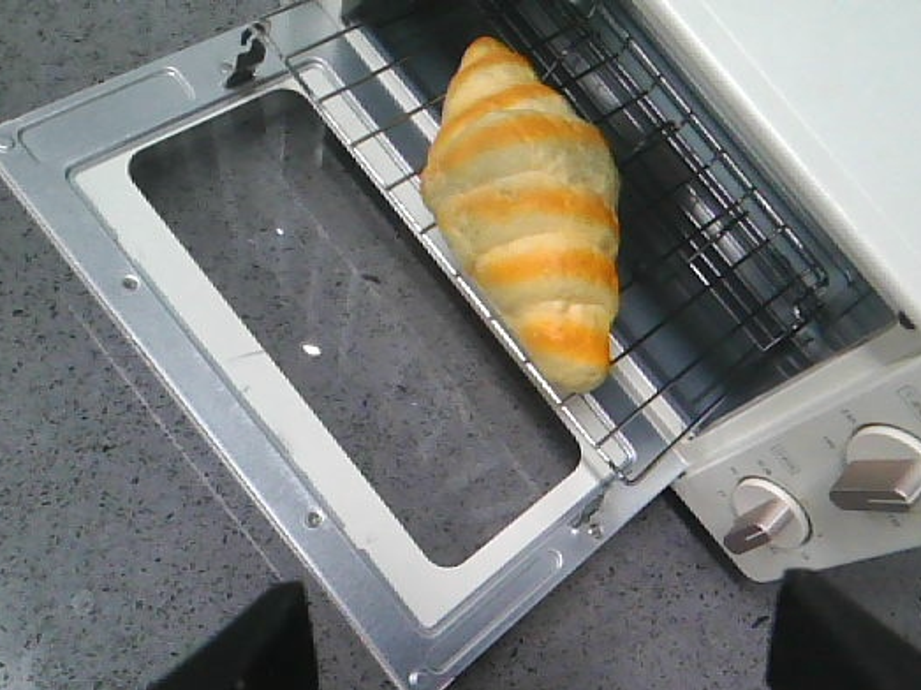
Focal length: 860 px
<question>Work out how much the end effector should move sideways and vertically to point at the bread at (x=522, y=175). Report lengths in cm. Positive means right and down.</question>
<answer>[-0.9, -3.7]</answer>
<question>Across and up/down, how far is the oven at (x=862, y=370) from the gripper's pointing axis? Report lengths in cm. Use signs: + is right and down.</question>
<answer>[10.8, 2.3]</answer>
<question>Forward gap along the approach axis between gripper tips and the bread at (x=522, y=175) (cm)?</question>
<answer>24.2</answer>
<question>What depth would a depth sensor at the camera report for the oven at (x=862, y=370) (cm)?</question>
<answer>29.9</answer>
